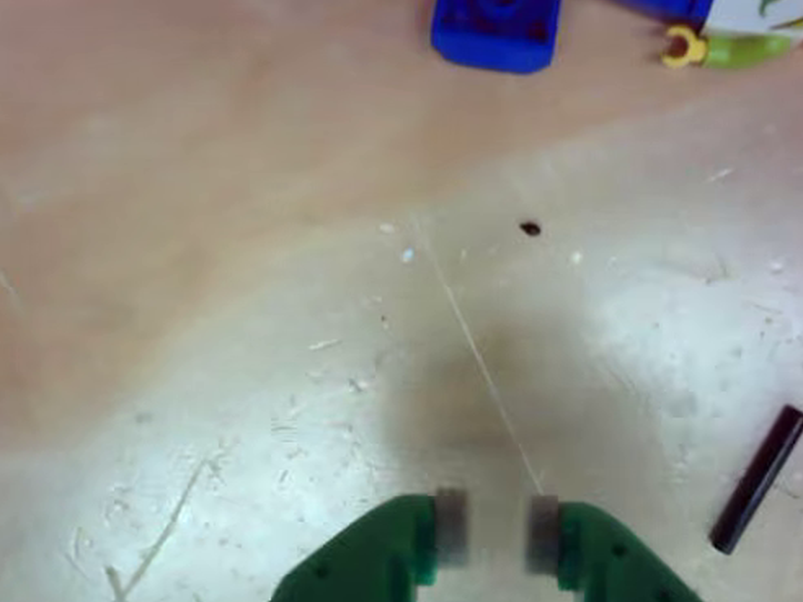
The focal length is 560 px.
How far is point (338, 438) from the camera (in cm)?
14.4
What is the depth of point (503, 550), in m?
0.146
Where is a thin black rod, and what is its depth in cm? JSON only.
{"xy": [758, 478], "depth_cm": 14.2}
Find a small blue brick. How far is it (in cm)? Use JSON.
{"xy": [498, 13], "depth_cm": 12.5}
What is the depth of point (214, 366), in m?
0.143
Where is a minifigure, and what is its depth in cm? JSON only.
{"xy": [797, 7], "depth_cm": 12.2}
